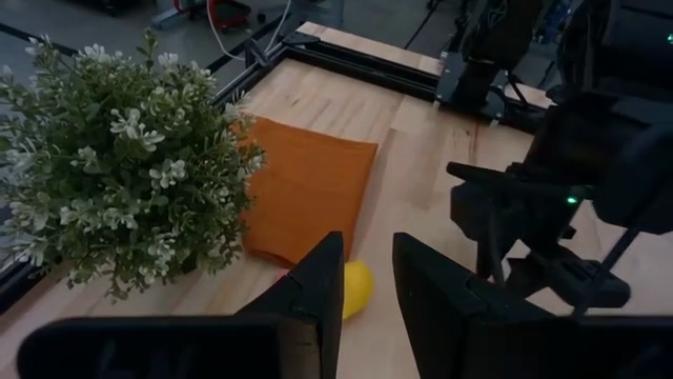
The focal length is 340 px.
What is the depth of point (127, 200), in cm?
20.9
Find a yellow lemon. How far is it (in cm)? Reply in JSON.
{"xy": [359, 278], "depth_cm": 33.3}
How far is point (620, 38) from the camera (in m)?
0.233
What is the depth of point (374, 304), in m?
0.356
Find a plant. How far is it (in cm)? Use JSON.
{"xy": [131, 159], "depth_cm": 20.8}
